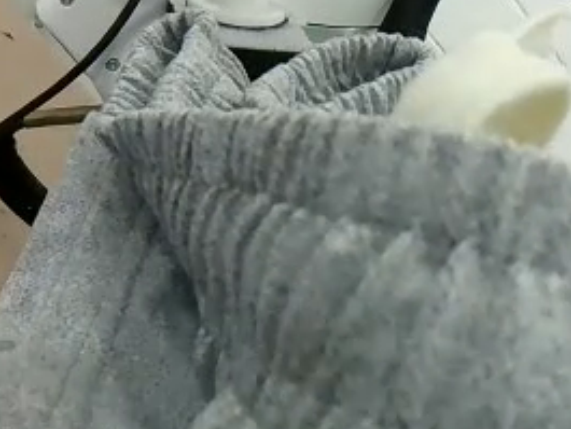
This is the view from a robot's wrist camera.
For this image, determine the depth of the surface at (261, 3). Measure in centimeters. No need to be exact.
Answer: about 29 cm
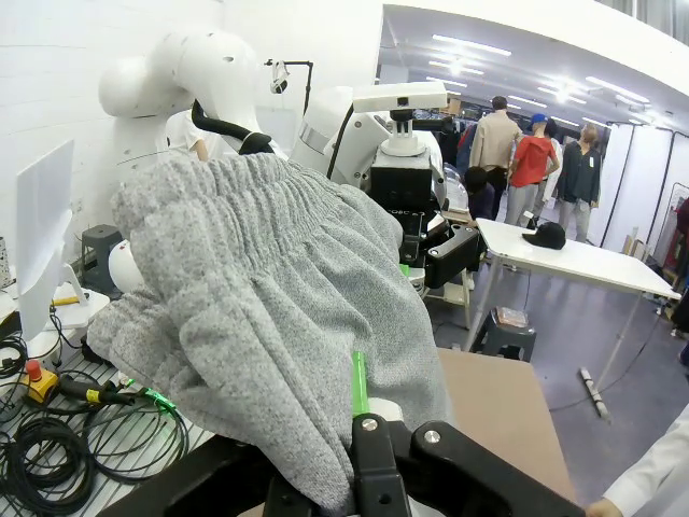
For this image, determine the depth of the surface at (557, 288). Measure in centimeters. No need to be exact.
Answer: about 372 cm
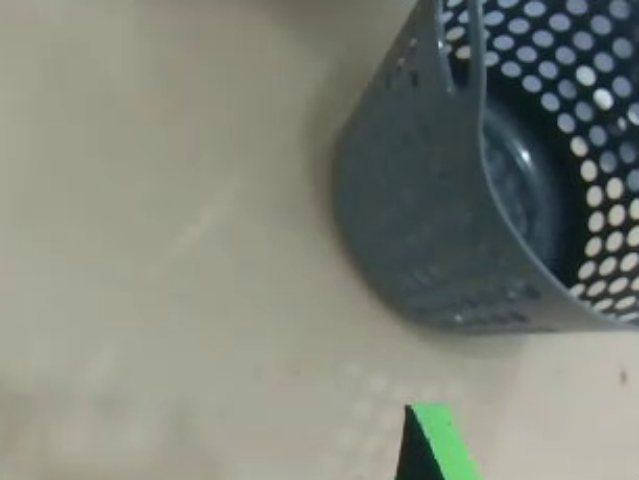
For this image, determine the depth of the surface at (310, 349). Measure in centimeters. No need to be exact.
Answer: about 50 cm
